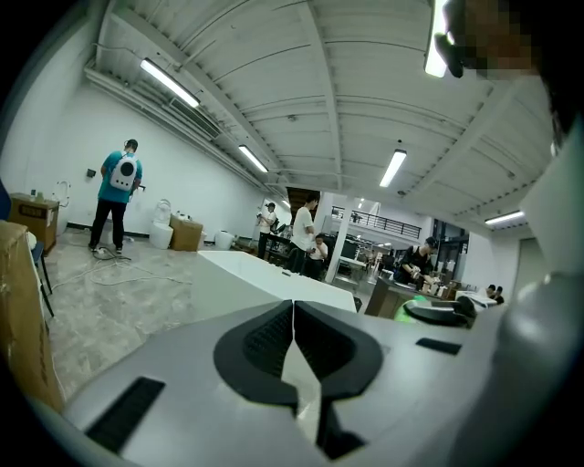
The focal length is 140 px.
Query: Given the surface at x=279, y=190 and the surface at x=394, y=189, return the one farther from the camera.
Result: the surface at x=279, y=190
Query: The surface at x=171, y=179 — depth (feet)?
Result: 8.3 feet
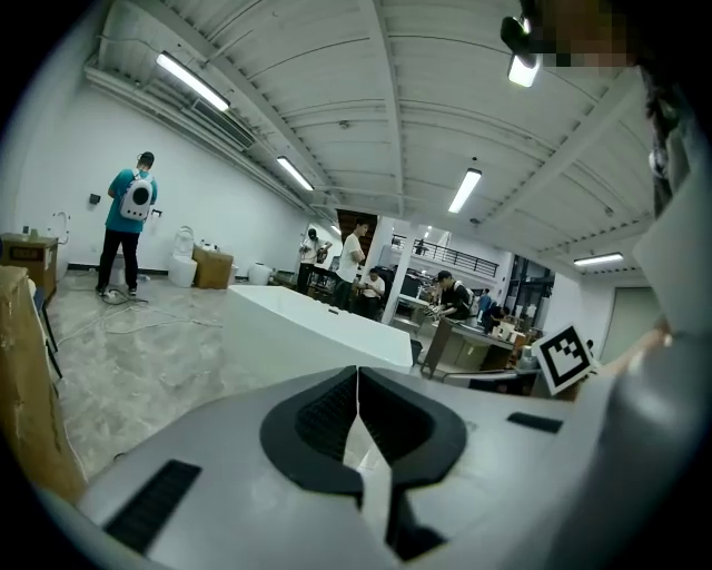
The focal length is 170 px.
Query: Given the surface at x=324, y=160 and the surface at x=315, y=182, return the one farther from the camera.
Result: the surface at x=315, y=182
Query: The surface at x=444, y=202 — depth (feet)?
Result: 10.1 feet
